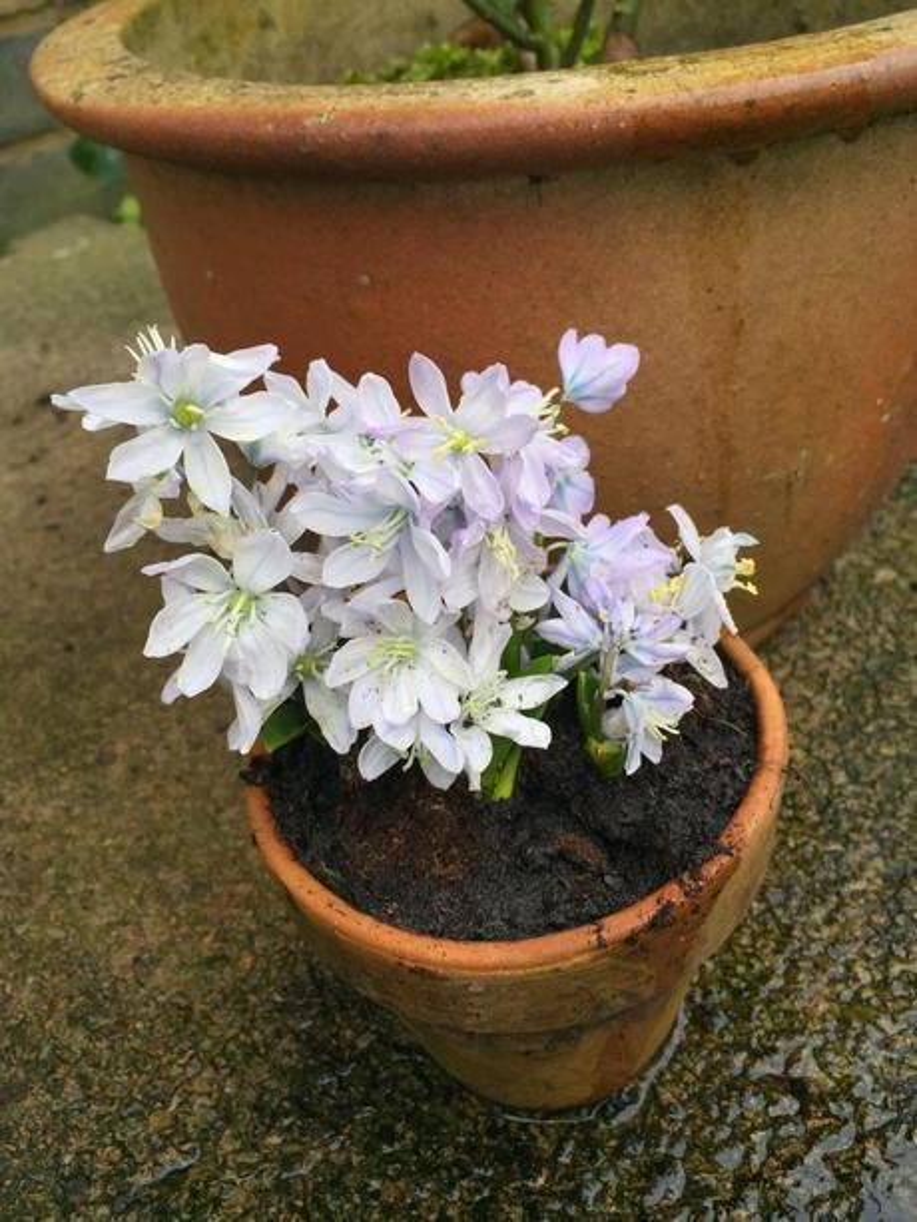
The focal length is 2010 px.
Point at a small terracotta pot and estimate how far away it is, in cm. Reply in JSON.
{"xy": [563, 975], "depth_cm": 40.0}
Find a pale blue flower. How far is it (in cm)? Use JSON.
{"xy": [184, 415], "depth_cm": 36.4}
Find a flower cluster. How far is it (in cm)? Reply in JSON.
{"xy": [407, 557], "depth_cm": 36.8}
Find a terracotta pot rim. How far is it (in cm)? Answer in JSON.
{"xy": [569, 937], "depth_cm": 39.8}
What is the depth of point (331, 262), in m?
0.463
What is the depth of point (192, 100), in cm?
45.3
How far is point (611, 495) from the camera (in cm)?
49.0
